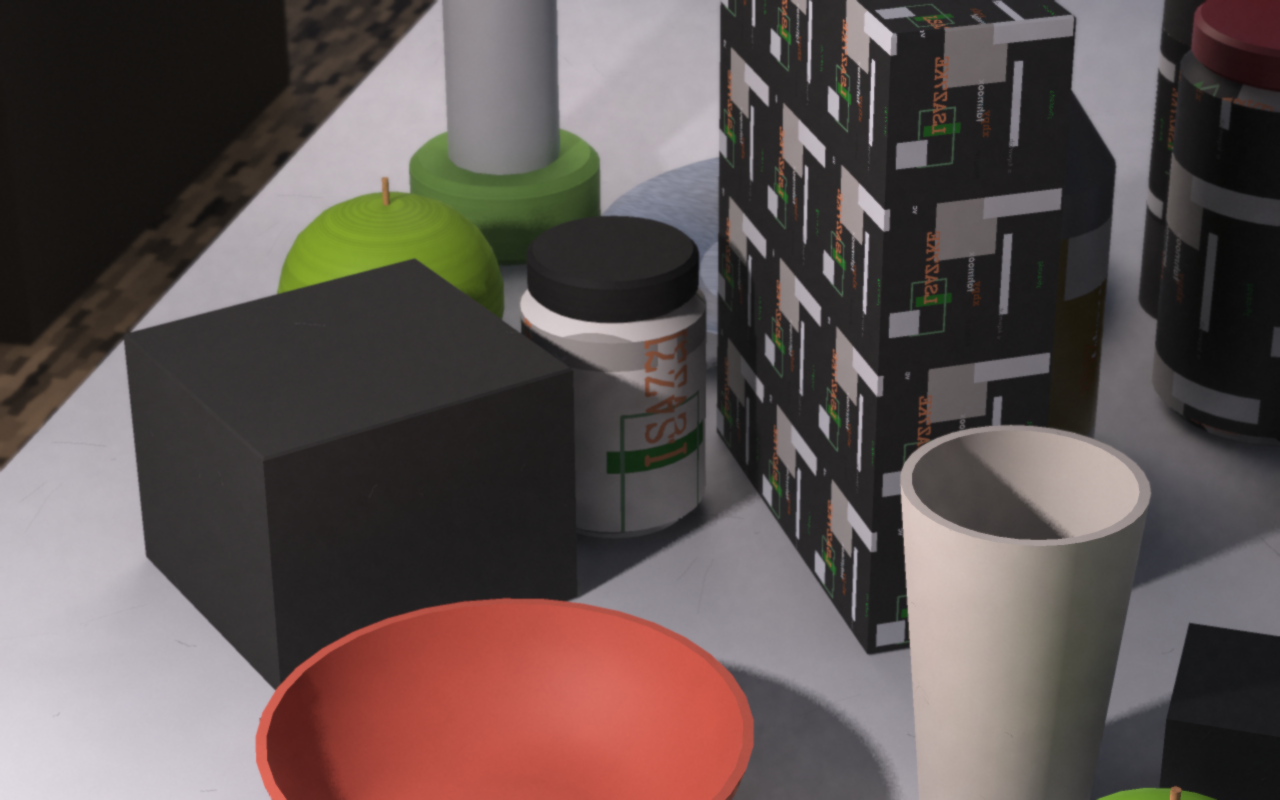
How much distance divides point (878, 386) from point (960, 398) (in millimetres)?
28

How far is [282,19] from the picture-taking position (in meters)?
2.959

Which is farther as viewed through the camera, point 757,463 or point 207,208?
point 207,208

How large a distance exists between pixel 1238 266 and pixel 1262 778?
0.263 m

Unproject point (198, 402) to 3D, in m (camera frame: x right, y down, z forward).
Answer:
(-0.135, 0.001, 0.828)

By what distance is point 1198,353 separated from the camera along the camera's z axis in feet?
3.177

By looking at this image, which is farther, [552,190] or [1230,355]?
[552,190]

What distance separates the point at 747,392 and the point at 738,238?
54mm

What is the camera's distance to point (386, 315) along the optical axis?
0.880 metres

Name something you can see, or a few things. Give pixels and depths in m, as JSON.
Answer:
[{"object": "jar", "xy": [626, 365], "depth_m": 0.883}]

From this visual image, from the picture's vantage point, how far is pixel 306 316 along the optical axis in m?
0.880

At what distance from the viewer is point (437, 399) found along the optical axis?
0.827 m

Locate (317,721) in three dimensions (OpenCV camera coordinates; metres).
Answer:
(-0.092, 0.092, 0.775)

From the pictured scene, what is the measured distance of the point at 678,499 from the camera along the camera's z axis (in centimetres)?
91.5

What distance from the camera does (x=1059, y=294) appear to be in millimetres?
913

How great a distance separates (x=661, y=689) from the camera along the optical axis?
791 millimetres

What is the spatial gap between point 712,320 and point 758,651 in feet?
0.698

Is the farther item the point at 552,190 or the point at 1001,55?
the point at 552,190
